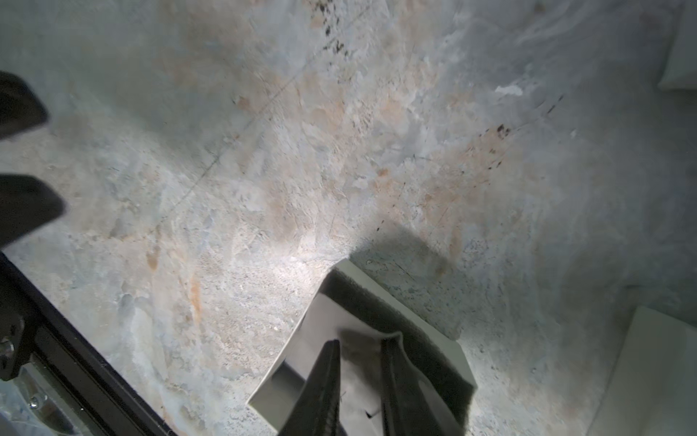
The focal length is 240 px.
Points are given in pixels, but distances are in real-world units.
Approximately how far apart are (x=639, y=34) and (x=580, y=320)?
0.376ft

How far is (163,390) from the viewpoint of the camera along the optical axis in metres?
0.177

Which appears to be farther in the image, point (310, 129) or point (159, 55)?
point (159, 55)

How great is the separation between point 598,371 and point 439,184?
0.345ft

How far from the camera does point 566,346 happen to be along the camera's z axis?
11.2cm

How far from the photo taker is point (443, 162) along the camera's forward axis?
120 mm

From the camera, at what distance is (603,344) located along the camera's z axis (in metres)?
0.109

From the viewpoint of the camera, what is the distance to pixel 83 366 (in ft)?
0.638

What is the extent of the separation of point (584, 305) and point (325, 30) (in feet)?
0.582

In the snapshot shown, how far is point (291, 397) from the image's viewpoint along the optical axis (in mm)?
92

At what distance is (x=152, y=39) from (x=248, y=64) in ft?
0.252

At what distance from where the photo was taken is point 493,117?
114mm

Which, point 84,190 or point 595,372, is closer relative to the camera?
point 595,372

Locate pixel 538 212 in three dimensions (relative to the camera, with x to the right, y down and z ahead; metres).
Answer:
(0.084, -0.001, 0.112)

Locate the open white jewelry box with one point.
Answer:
(281, 371)

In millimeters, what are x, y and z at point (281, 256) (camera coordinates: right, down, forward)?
(-44, 23, 146)

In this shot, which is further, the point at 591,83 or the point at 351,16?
the point at 351,16

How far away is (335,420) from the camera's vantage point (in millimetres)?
71
